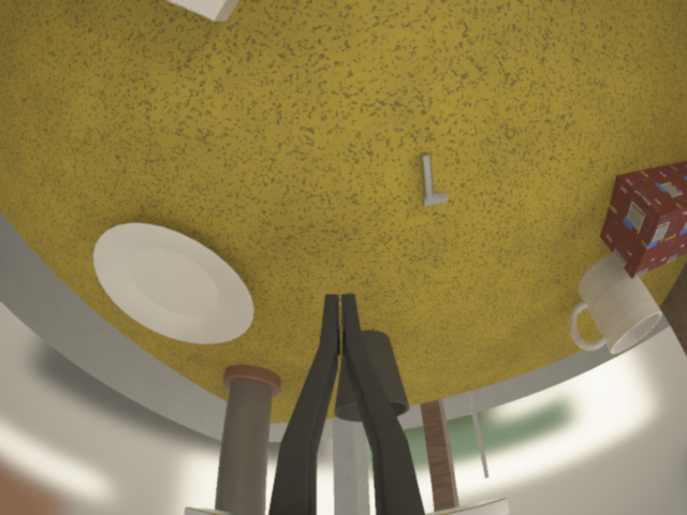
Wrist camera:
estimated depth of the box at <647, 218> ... 15.5 centimetres
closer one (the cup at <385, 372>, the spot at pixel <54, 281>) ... The cup at <385, 372>
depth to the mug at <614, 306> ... 22.7 centimetres
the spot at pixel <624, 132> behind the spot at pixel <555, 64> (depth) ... 2.4 centimetres
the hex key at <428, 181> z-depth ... 19.3 centimetres
